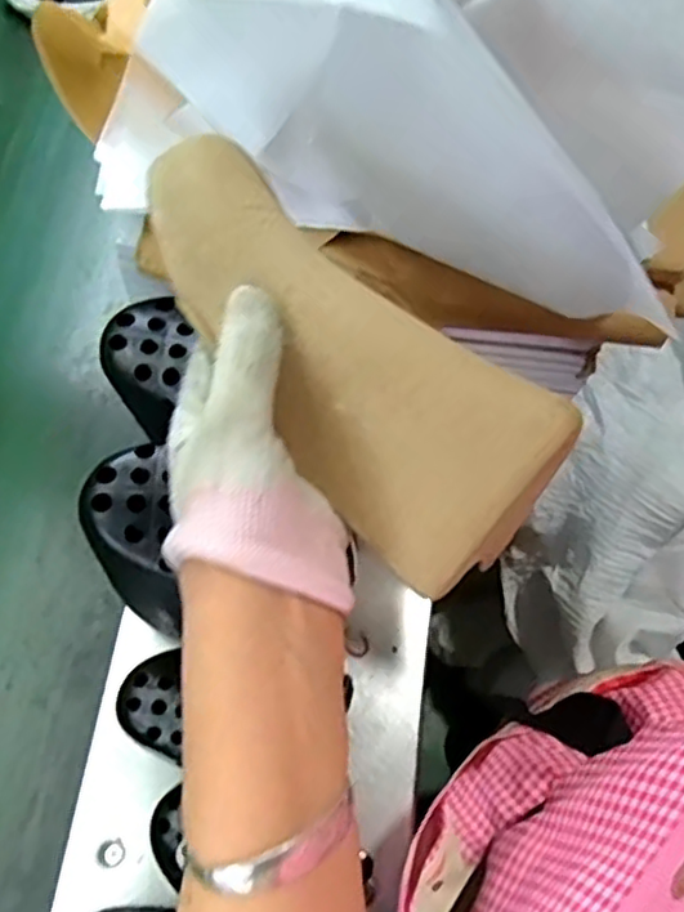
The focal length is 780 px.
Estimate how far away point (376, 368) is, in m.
0.289
